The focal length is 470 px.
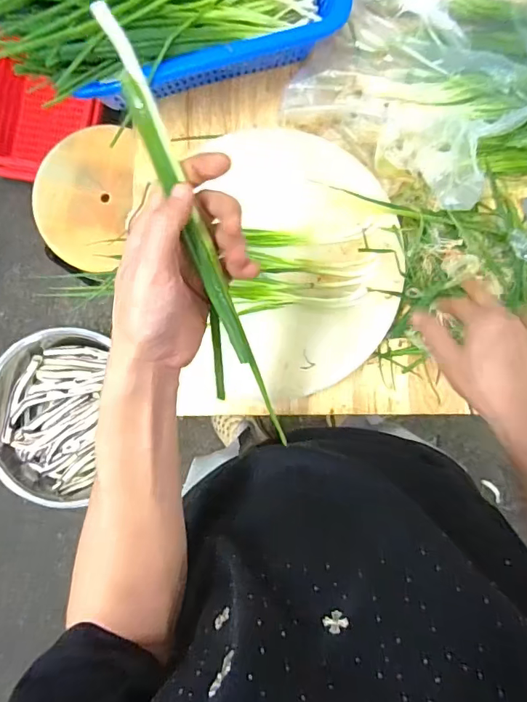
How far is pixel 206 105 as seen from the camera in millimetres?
681

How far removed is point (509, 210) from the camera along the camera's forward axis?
66.7cm

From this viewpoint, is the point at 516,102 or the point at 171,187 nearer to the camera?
the point at 171,187

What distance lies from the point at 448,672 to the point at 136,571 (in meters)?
0.207

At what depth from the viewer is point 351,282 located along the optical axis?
2.112ft

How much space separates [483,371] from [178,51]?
0.497 meters

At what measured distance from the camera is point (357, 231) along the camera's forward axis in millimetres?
638

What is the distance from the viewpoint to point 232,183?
0.647m

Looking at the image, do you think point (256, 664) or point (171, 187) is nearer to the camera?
point (256, 664)

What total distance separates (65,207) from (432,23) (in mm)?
763

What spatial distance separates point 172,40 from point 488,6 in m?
0.445

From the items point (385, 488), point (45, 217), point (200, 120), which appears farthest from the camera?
point (45, 217)

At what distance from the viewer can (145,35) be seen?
53.9 cm

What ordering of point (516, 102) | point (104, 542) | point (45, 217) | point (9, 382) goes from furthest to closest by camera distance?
point (9, 382)
point (45, 217)
point (516, 102)
point (104, 542)

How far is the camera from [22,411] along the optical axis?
131.6 centimetres

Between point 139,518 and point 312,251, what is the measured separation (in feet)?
1.396

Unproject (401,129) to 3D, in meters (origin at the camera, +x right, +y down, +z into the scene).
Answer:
(0.180, -0.291, 0.620)

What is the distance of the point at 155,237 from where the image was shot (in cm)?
28.3

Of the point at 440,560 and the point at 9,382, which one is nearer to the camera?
the point at 440,560

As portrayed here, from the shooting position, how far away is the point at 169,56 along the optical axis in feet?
1.816

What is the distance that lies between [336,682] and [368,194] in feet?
1.818

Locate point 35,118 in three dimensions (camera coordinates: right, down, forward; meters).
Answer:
(-0.682, -0.696, 1.364)

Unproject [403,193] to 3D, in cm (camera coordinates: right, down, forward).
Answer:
(19.2, -21.8, 65.5)
